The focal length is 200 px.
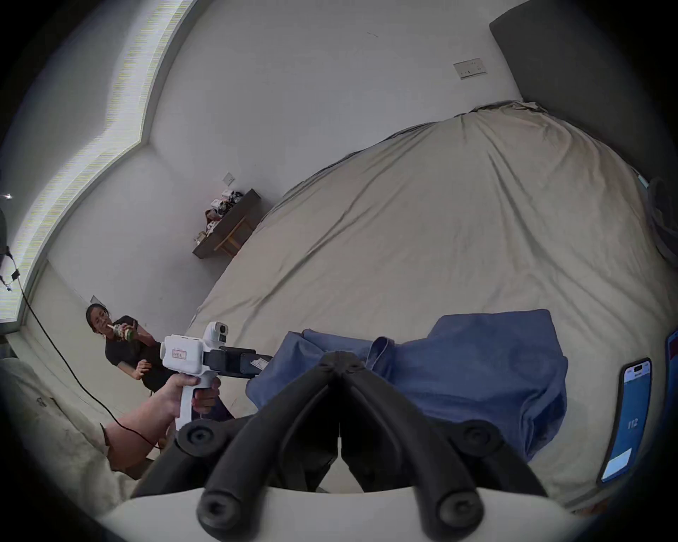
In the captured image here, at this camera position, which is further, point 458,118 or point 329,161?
point 329,161

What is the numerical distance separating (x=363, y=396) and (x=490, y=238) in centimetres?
34.3

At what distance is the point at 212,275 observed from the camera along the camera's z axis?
7.086 feet

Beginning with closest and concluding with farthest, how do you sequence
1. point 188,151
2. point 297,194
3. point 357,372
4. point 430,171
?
point 357,372 < point 430,171 < point 297,194 < point 188,151

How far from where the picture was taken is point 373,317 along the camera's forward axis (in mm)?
328

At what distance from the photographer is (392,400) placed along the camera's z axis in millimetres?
63

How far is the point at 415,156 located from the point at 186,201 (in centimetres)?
250.9

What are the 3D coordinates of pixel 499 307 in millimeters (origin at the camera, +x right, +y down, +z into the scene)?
(214, 48, 210)

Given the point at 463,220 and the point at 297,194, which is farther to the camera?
the point at 297,194

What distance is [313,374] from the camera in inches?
3.26

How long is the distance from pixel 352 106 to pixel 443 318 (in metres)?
1.31

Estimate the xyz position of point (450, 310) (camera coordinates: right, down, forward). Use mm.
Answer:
(159, 56, 254)

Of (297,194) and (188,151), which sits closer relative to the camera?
(297,194)

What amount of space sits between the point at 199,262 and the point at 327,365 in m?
2.58

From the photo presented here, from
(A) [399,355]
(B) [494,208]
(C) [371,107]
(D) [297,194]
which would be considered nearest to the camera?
(A) [399,355]

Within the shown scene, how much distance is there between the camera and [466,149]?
1.630ft

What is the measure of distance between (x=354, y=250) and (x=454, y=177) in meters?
0.34

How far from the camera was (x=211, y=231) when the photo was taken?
146.3 cm

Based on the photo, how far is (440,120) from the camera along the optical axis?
867 mm

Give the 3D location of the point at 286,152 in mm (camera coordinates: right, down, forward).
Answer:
(-411, -933, 1371)

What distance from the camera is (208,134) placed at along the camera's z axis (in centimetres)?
131.1

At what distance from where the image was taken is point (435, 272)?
1.017 feet

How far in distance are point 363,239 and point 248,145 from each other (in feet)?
5.08
